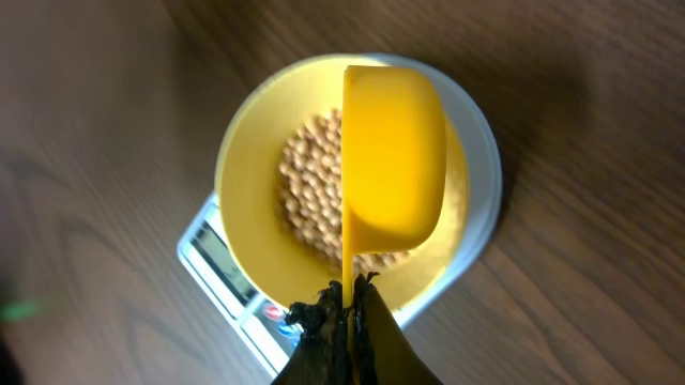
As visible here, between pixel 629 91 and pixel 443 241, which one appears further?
pixel 629 91

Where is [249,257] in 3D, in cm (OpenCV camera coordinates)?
(-4.5, 3.3, 17.4)

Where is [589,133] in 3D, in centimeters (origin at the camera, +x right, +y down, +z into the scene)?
(14.0, -3.2, 19.3)

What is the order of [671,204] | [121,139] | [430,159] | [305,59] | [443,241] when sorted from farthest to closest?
[121,139]
[305,59]
[671,204]
[443,241]
[430,159]

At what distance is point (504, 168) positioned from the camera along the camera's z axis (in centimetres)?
20.7

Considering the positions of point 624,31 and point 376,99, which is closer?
point 376,99

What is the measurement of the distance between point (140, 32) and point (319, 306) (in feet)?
1.045

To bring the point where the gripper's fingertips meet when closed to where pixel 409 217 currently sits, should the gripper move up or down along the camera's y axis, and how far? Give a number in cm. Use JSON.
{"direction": "up", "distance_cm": 2.7}

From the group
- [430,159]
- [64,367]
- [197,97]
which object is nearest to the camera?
[430,159]

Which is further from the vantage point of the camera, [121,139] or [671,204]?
[121,139]

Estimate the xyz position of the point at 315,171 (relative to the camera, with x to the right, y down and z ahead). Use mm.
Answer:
(-13, -10, 190)

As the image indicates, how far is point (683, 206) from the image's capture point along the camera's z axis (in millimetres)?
180

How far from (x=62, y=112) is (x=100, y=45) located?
0.076m

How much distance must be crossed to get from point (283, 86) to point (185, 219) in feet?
0.559

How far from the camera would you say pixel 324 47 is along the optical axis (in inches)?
9.64

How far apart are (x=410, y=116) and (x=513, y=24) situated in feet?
0.517

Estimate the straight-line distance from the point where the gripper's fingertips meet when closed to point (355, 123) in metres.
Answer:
0.054

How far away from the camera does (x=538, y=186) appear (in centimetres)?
20.1

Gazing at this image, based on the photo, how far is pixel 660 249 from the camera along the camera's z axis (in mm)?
183

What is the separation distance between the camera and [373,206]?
96mm

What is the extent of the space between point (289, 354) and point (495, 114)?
0.665 ft

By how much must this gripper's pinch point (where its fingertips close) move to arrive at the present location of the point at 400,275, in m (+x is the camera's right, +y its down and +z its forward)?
(0.030, 0.006, 0.074)

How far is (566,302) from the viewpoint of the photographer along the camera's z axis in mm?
196

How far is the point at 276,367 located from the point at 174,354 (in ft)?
0.347

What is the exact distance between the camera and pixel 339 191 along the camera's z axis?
7.41 inches

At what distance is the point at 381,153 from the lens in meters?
0.095

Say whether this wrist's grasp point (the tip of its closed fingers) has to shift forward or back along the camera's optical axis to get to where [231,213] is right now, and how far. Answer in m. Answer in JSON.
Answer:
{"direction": "forward", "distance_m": 0.081}
